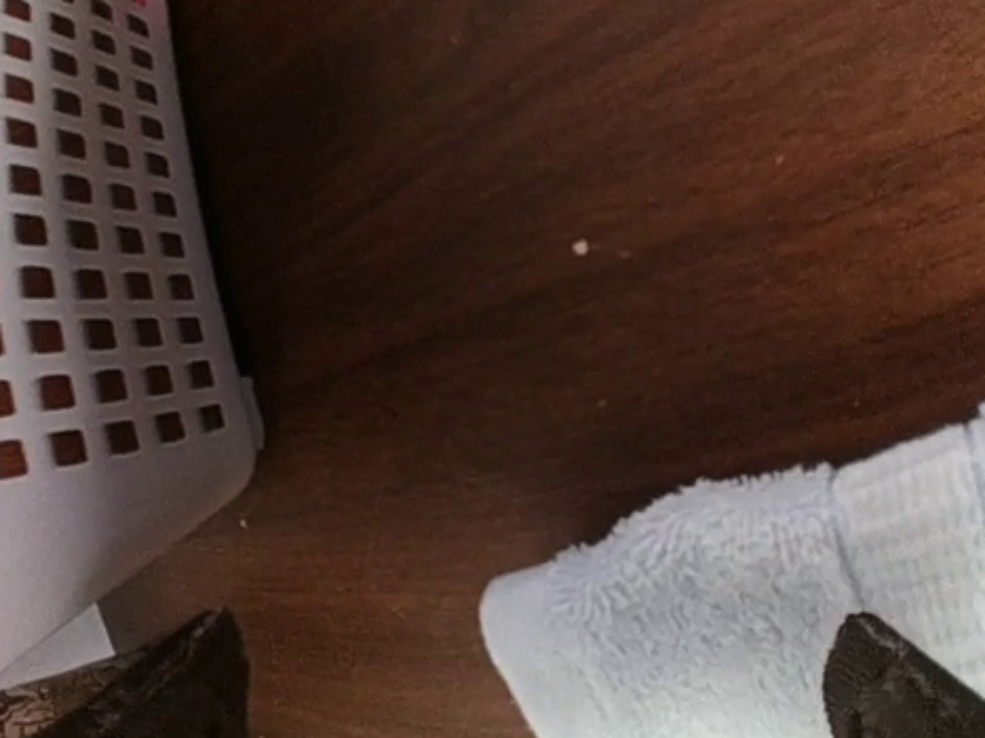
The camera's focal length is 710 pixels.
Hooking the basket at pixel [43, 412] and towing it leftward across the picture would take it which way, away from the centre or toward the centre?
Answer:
away from the centre
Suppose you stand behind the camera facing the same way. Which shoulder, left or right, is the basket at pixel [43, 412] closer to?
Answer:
left
